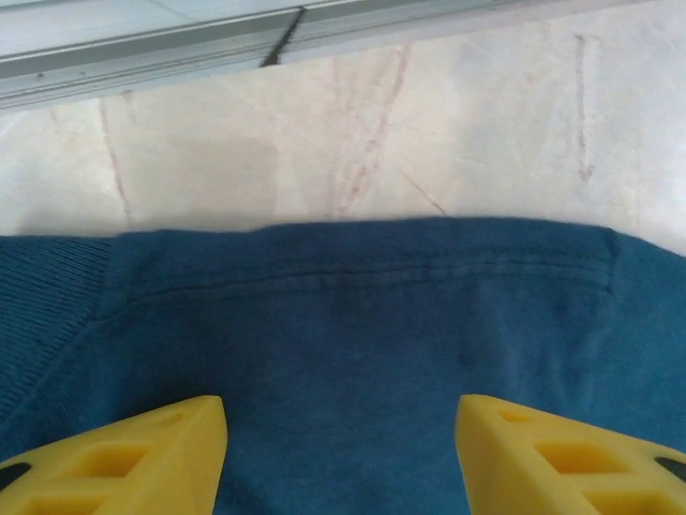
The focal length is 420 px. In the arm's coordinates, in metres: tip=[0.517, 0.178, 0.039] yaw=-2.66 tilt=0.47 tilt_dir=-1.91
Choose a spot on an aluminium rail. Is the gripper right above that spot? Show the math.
Aluminium rail: pixel (322, 26)
Where the gripper would land: (329, 403)
Offset right in the image ≈ 0.001 m
Offset up in the image ≈ 0.086 m
Image right, in the arm's axes = (cos(yaw), sin(yaw)) = (cos(-2.66), sin(-2.66)) = (-0.886, -0.463)
Image up, in the arm's axes = (-sin(yaw), cos(yaw)) = (0.463, -0.886)
Move = offset right × image right + offset up × image up = 0.001 × (-0.886, -0.463) + 0.086 × (0.463, -0.886) = (0.039, -0.077) m
New position = tip + move = (0.517, 0.178) + (0.039, -0.077) = (0.556, 0.101) m
Length of the move = √(0.039² + (-0.077)²) = 0.086 m
Lined up (within 0.02 m)? 0.086 ≥ 0.02, so no
